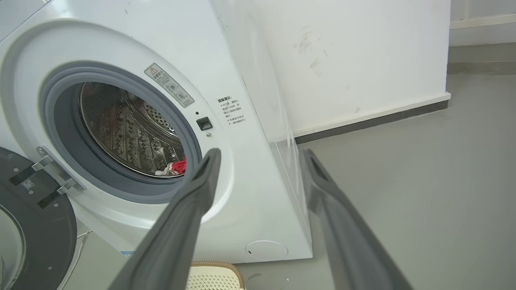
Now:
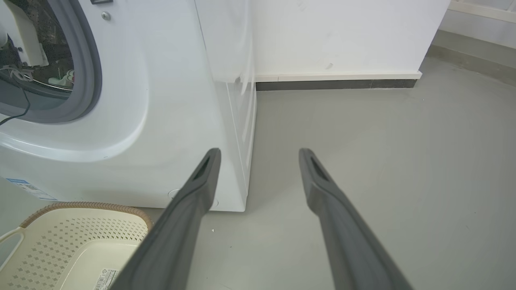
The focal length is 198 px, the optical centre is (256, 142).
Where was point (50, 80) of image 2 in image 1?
[156, 173]
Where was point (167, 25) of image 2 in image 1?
[245, 134]
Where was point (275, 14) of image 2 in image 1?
[299, 84]
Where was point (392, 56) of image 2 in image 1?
[413, 87]
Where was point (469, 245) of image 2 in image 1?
out of view
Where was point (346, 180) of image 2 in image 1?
[405, 212]
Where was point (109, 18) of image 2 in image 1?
[210, 135]
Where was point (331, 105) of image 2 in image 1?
[369, 143]
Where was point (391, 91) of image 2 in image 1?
[425, 116]
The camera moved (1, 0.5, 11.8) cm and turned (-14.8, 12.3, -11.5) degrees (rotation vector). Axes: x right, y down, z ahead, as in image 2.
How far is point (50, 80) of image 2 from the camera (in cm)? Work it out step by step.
Same point in image 1: (156, 173)
Lens distortion: too large to triangulate
Estimated depth ≈ 38.0 cm
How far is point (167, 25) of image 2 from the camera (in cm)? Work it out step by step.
Same point in image 1: (245, 134)
Lens distortion: small
Without the rotation = (245, 134) rotated by (14.8, -12.3, 11.5) degrees = (207, 73)
Shift in y = 73 - 25 = 48 px
Pixels from centre = 73 - 142 = -69 px
Depth = (focal length * move down - pixels from centre * move ahead) / shift = (198 * 0.5 - (-69) * 11.8) / 48 = (99 - (-814.2)) / 48 = 913.2 / 48 = 19.0 cm
